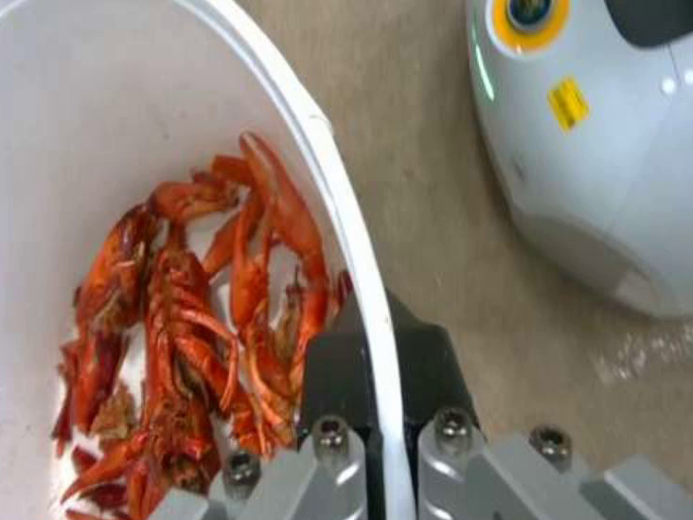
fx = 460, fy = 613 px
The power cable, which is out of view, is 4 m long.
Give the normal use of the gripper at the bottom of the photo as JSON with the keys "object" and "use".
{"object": "gripper", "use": "grasping and holding objects"}
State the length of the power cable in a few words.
4 m
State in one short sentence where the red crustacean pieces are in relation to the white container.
The red crustacean pieces are in the white container.
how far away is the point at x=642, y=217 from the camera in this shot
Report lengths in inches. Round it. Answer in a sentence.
The camera is 20 inches from the point at x=642, y=217.
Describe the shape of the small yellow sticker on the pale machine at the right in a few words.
Roughly rectangular
